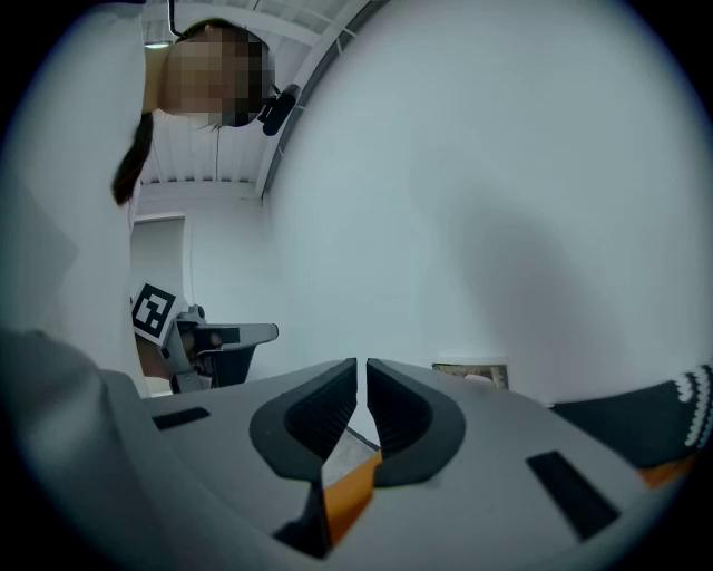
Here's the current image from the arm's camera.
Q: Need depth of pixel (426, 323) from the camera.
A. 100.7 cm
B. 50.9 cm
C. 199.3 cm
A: B. 50.9 cm
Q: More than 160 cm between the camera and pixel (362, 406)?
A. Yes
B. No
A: B. No
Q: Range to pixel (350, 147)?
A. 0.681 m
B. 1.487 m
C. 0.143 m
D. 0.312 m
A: A. 0.681 m
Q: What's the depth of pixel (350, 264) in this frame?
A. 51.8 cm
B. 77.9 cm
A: B. 77.9 cm
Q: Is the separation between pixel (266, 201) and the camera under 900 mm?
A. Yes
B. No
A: B. No
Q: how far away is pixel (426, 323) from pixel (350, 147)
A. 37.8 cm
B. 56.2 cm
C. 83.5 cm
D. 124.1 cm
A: C. 83.5 cm
